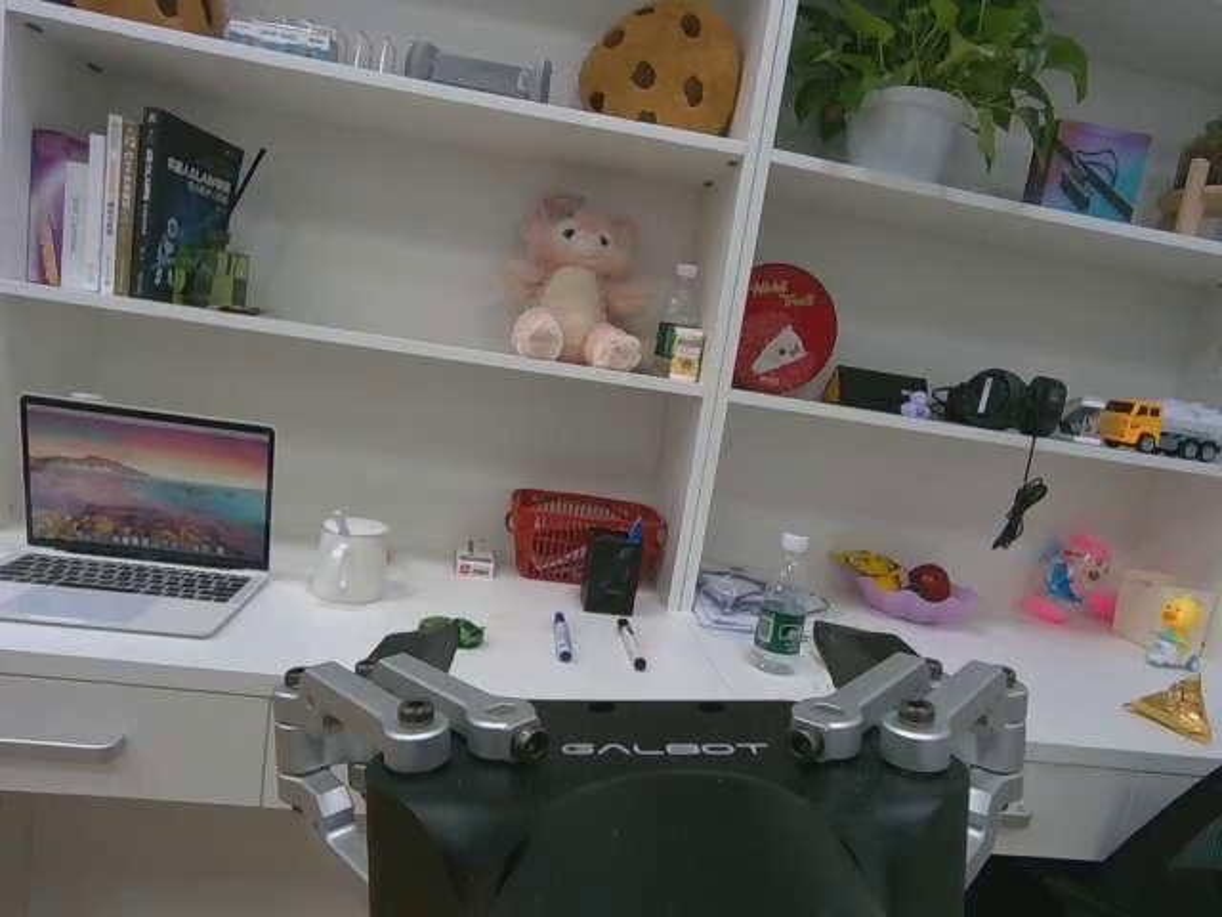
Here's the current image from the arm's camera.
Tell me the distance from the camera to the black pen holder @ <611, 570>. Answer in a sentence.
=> It's roughly 107.1 centimetres from the lens.
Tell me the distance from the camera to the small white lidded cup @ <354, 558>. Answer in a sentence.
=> It's roughly 95.3 centimetres from the lens.
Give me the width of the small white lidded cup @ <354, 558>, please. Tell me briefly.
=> Best guess: 8.6 centimetres.
